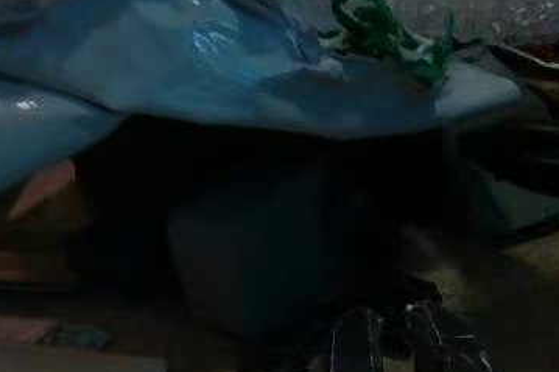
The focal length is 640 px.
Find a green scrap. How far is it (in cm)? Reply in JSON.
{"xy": [371, 33], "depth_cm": 20.3}
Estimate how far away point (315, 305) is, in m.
0.24
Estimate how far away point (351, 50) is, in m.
0.20
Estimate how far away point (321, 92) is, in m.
0.20
